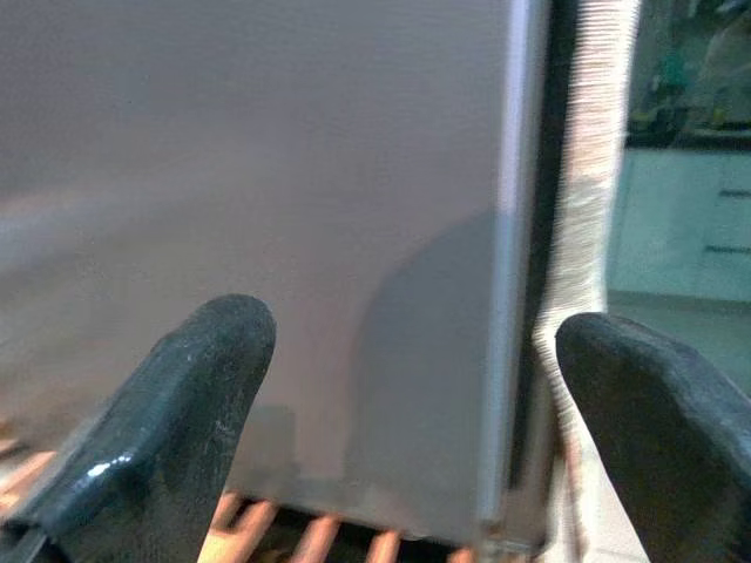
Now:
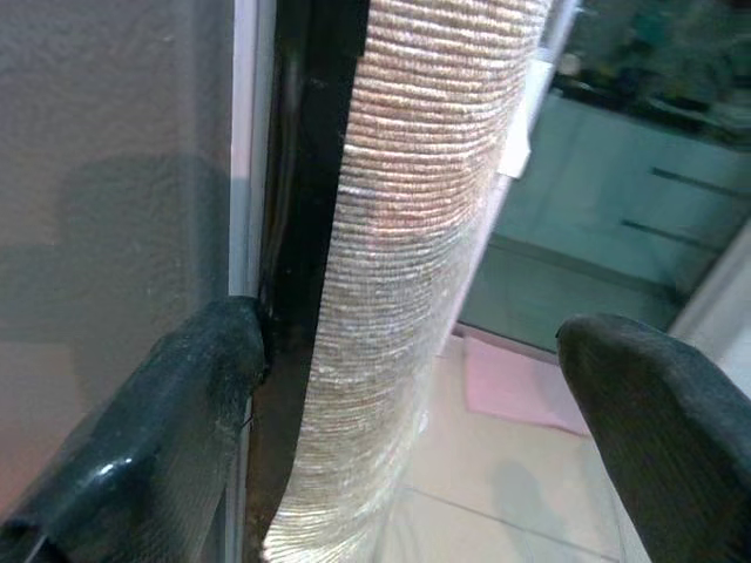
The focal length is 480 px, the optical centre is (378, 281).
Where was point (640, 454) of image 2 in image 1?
on the gripper
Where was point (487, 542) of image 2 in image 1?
out of view
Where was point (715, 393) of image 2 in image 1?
on the gripper
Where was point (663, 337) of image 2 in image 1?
on the gripper
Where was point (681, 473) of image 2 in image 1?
on the gripper
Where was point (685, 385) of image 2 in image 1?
on the gripper
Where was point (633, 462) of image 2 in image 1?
on the gripper
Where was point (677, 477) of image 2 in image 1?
on the gripper
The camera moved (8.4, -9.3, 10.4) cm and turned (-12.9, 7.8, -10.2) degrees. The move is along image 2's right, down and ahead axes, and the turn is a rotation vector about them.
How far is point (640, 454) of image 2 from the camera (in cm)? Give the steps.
Match in image 1: it moves with the camera, so can't triangulate
Depth by eye ~ 7.3 cm
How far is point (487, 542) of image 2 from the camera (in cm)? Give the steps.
Match in image 1: out of view, so can't triangulate
Depth by eye ~ 93.3 cm
